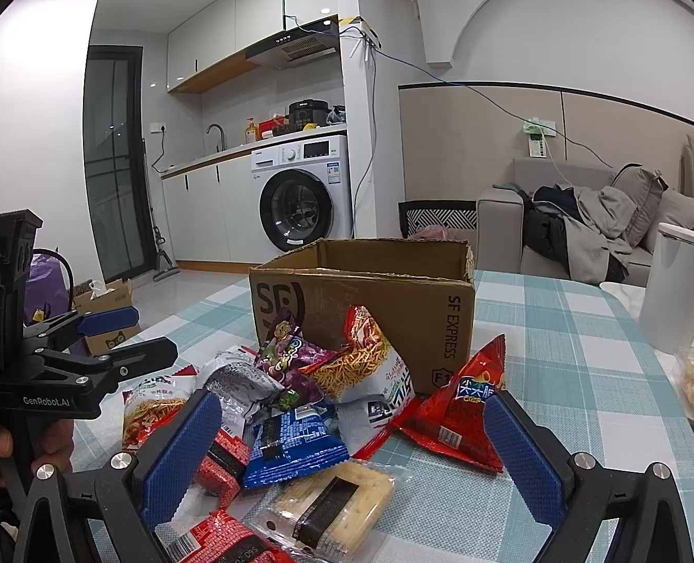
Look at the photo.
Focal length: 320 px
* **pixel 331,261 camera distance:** 0.46 m
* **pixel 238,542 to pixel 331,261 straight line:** 0.38 m
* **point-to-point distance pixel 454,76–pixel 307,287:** 3.02 m
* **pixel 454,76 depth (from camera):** 2.38 m
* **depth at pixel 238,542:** 0.11 m
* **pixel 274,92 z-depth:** 2.72 m
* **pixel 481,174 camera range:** 2.57 m
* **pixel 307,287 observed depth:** 0.29 m
